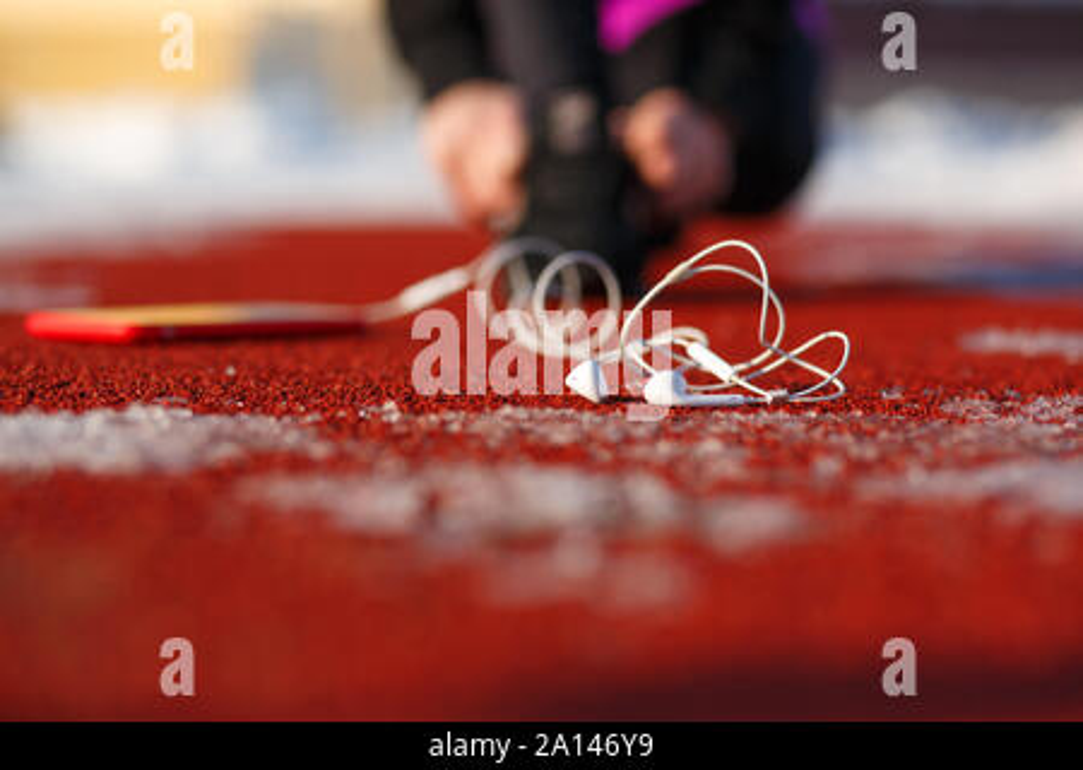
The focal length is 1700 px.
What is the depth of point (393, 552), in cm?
42.7
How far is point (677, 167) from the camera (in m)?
0.92
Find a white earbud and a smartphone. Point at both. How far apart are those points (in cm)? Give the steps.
White earbud: pixel (679, 393), depth ≈ 55.5 cm
Smartphone: pixel (193, 321), depth ≈ 68.6 cm
Difference in the image plane ≈ 18.8 cm
Depth difference = 68.6 - 55.5 = 13.1 cm
Total distance = sqrt(difference in the image plane^2 + depth difference^2) = sqrt(18.8^2 + 13.1^2) = 22.9 cm
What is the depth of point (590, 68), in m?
0.88
